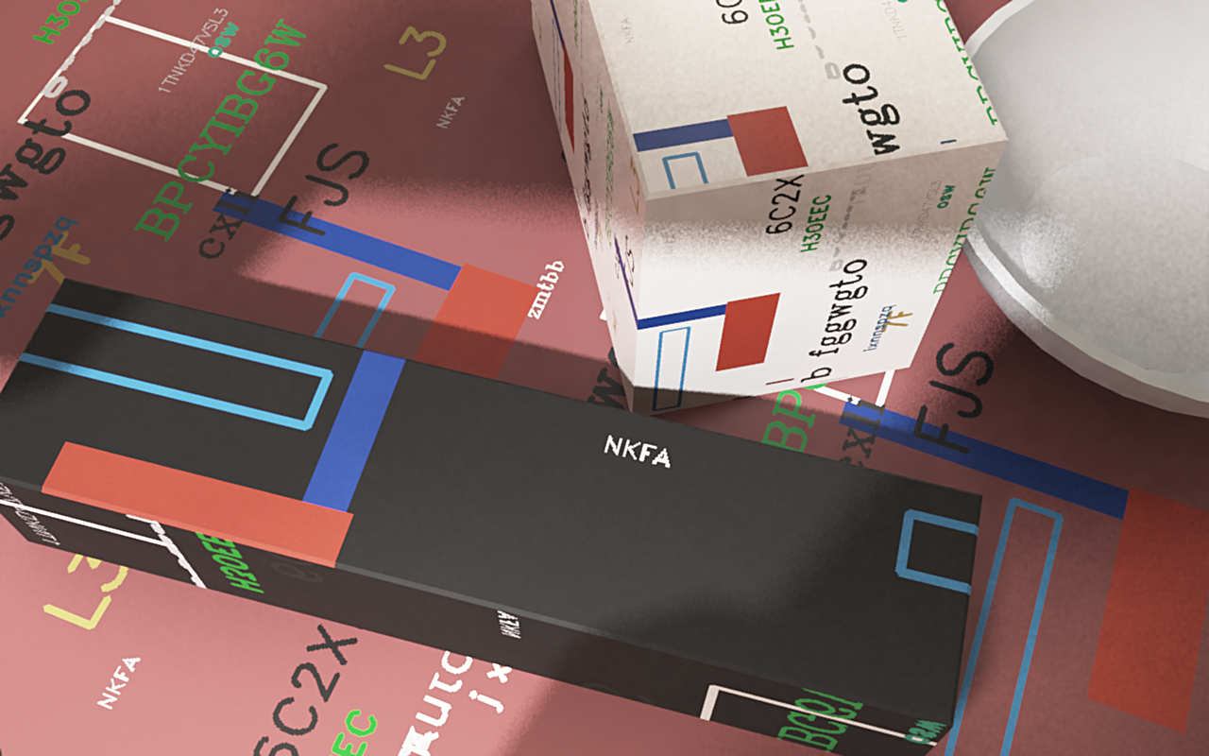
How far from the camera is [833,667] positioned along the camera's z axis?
22.3cm

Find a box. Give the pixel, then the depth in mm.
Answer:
[494, 521], 236 mm

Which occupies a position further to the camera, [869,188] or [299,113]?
[299,113]

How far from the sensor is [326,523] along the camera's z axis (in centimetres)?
23.5

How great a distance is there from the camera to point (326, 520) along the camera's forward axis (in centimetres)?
23.6

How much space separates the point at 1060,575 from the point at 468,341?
5.48 inches

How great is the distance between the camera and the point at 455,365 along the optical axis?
294mm

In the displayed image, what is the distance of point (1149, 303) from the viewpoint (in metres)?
0.300

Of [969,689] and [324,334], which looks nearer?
[969,689]

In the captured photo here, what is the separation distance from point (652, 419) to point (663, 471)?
11 millimetres

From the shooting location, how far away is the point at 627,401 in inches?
11.37

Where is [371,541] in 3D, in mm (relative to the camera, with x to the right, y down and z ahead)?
(-42, 30, 234)

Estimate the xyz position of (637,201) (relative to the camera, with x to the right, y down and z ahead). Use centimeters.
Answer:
(0.6, -3.1, 22.7)

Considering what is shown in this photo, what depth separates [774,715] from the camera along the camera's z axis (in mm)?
240

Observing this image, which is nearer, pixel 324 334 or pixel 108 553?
pixel 108 553

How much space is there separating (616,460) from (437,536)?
3.6cm

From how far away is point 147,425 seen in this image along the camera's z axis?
245 millimetres

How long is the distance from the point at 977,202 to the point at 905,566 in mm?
69
